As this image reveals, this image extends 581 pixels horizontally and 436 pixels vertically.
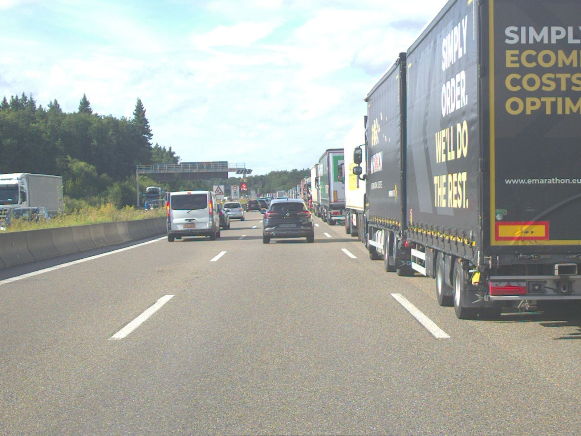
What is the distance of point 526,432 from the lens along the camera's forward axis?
27.0 ft

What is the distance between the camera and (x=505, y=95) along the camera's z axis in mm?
12922

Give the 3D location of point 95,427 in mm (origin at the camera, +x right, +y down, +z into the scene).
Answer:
(-1319, 1407, 8426)

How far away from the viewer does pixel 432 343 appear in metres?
13.2

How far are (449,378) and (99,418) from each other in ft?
10.6

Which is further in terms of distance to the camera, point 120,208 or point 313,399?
point 120,208

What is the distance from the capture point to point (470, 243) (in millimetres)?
14355

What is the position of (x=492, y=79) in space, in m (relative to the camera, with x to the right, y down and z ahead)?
(2.10, -1.43, 12.87)

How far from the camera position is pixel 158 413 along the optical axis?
9060 mm

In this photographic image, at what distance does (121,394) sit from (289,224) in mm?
32164

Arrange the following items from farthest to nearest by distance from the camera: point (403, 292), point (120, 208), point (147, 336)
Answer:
1. point (120, 208)
2. point (403, 292)
3. point (147, 336)

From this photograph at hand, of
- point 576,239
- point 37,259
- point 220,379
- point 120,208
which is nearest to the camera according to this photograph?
point 220,379

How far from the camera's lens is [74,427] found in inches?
335

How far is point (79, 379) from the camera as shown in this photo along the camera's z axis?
1058 centimetres

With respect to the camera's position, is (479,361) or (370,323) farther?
(370,323)

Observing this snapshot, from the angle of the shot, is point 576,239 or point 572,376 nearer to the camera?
point 572,376

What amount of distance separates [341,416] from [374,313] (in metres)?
7.76

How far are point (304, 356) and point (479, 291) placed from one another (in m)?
3.45

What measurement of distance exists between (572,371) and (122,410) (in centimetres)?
417

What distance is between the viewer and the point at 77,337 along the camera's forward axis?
548 inches

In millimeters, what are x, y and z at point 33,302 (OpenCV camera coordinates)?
(-3888, 1269, 18865)

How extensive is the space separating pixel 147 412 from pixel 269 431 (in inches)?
43.4

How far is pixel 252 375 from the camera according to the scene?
35.9ft
